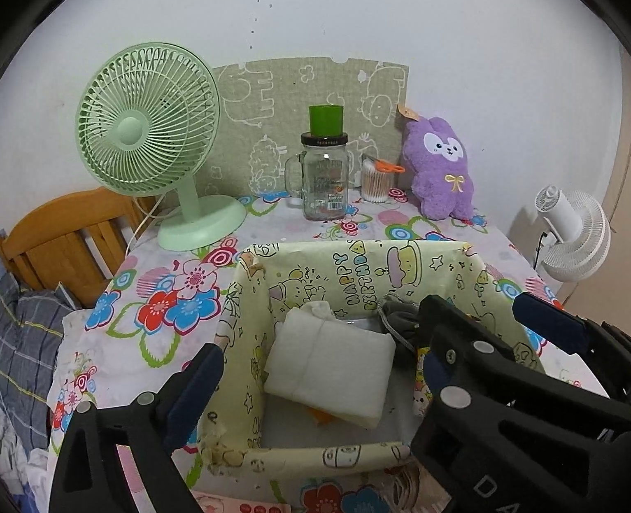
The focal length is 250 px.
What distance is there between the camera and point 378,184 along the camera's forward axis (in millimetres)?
453

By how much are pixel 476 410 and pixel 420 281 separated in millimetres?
183

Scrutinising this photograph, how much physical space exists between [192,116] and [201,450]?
0.311 m

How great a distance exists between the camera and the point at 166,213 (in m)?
0.489

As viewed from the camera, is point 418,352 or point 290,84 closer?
point 418,352

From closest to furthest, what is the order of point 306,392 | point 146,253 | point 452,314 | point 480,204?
point 452,314
point 306,392
point 146,253
point 480,204

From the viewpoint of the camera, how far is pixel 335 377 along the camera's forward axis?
15.2 centimetres

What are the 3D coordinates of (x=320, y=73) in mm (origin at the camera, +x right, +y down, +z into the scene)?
(7, -349, 388)

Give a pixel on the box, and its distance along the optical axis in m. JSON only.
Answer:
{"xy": [253, 383], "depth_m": 0.150}

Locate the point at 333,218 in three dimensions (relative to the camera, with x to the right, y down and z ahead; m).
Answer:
(0.029, -0.064, 0.415)

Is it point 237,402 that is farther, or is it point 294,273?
point 294,273

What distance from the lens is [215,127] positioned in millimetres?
270

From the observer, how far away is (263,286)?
204mm

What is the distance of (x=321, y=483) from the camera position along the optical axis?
0.428ft

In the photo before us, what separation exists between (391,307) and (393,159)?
1.349 feet

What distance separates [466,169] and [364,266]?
14.59 inches

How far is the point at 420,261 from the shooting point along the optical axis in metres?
0.201

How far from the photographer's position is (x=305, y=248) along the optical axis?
193 millimetres

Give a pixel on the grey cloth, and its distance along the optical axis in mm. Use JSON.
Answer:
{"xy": [395, 317], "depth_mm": 195}
